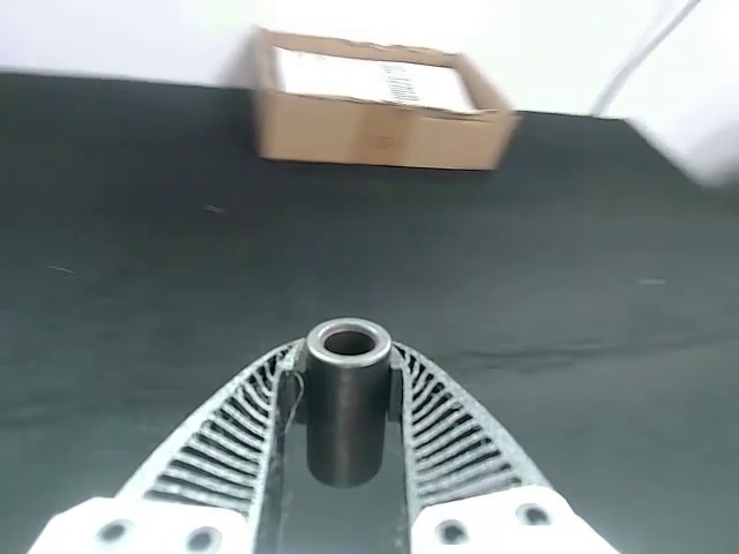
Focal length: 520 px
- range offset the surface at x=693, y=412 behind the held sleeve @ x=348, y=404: 9.2 in
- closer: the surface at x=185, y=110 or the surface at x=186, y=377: the surface at x=186, y=377
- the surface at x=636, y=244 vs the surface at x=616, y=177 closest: the surface at x=636, y=244
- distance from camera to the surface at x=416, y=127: 19.0 in
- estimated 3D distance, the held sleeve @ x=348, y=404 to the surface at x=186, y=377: 7.9 in
